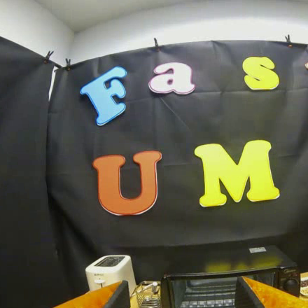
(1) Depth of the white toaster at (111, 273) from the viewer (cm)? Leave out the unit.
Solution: 55.6
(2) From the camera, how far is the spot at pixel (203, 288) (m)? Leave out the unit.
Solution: 0.563
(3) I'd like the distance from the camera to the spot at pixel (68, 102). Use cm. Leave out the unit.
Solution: 108.7
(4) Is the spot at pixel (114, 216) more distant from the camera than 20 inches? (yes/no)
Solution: Yes.
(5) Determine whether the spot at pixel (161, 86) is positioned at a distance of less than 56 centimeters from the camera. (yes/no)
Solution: No.
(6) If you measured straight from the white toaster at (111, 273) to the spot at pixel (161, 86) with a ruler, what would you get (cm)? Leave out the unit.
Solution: 91.5
